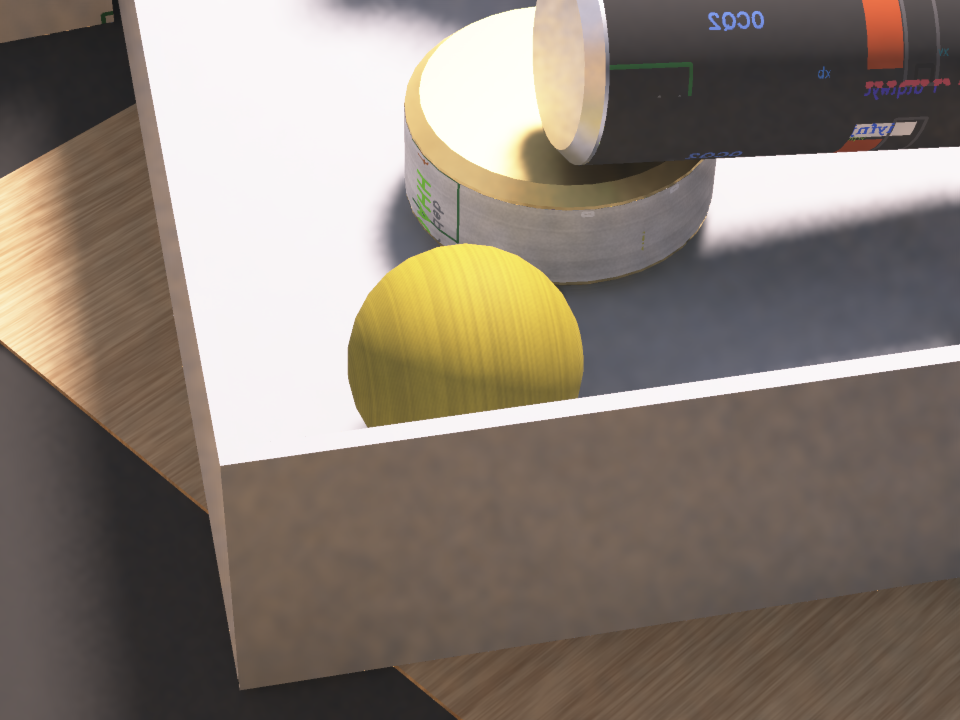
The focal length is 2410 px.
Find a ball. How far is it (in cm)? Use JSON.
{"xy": [462, 338], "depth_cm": 55.3}
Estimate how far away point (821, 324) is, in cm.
63.3
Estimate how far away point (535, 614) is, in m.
0.551
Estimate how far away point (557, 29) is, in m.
0.602
